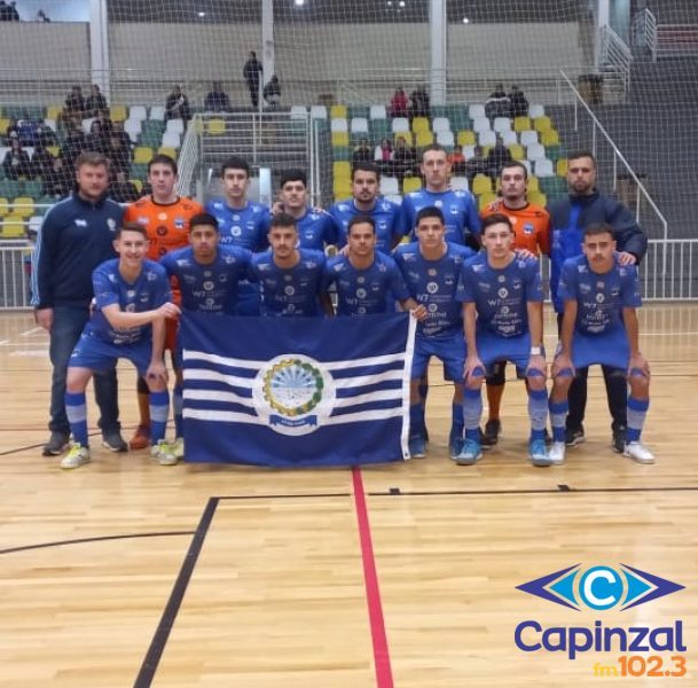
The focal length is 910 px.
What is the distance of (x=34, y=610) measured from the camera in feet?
10.4

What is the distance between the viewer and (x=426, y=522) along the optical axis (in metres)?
4.10

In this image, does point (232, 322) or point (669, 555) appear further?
point (232, 322)

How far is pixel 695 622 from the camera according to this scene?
118 inches

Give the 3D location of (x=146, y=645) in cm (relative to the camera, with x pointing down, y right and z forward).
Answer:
(96, -65, 290)

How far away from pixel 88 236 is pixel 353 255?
158 centimetres

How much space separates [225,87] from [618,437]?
47.3ft

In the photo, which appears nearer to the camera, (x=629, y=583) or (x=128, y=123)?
(x=629, y=583)

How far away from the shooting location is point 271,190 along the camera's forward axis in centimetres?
1476

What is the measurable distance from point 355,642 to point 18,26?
1842 cm

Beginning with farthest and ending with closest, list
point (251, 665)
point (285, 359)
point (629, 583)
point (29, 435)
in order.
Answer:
1. point (29, 435)
2. point (285, 359)
3. point (629, 583)
4. point (251, 665)

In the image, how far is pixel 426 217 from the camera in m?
5.08

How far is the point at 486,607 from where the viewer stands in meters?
3.15

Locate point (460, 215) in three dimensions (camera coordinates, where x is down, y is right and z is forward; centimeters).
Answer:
(-80, 69, 562)

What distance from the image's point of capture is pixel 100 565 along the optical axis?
361 centimetres

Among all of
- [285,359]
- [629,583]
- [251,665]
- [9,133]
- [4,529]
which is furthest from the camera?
[9,133]

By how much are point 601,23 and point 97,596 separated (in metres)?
17.5

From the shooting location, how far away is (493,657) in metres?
2.80

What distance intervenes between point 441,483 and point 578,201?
1.99 metres

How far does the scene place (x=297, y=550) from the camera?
375cm

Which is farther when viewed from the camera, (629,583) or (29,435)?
(29,435)

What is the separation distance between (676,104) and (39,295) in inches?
606

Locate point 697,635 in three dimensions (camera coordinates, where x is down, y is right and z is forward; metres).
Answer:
(0.93, 1.11, 2.90)
